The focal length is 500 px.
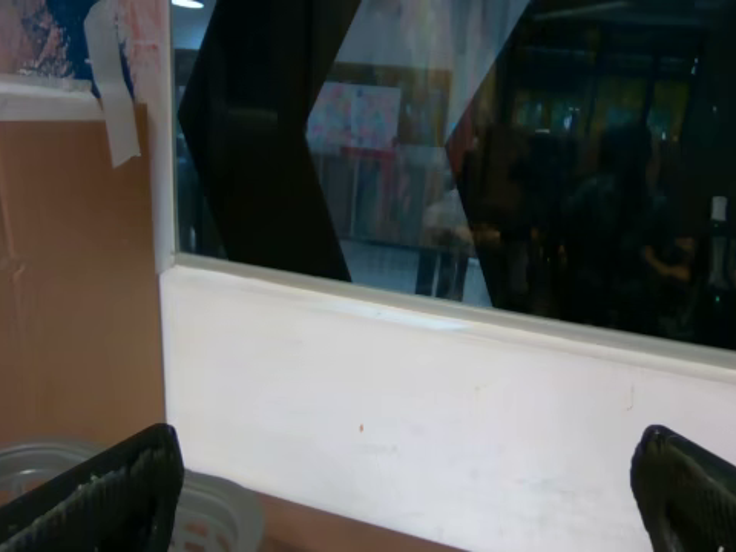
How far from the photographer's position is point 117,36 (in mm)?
655

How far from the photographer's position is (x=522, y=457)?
27.20 inches

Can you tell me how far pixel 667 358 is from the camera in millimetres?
607

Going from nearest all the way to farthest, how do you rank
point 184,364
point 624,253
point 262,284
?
point 624,253 < point 262,284 < point 184,364

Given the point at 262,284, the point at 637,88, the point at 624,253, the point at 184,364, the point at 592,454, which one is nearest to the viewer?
the point at 637,88

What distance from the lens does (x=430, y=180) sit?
2.208 ft

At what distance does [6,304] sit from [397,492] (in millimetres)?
574

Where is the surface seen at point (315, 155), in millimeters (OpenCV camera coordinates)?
(-74, -172, 718)

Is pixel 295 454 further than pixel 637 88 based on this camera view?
Yes

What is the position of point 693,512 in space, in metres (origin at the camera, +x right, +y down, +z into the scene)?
(0.051, 0.037, 0.073)

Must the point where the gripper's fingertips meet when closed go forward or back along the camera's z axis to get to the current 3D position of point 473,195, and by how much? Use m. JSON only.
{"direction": "forward", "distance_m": 0.564}

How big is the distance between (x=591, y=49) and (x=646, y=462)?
61.2 centimetres

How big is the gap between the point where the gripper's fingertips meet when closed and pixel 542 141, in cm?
59.8

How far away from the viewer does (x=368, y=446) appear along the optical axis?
766 mm

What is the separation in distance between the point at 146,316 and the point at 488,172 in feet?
1.811

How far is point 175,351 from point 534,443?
1.902 feet

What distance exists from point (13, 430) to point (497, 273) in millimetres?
620

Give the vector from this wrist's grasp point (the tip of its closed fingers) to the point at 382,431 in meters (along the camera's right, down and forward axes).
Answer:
(0.017, 0.201, 0.657)

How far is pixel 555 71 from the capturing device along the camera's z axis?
0.591m

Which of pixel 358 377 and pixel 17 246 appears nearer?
pixel 17 246

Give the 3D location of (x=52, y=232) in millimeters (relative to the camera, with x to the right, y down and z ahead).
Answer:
(-370, -52, 611)

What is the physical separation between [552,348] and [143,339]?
0.604m

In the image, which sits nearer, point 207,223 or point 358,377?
point 358,377

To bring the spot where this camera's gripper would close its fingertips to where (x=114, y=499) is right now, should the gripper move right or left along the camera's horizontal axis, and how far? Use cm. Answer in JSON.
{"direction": "left", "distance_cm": 4.4}

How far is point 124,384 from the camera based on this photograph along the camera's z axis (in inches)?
30.10

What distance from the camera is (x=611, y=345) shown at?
627 mm

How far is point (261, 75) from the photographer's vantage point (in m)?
0.716
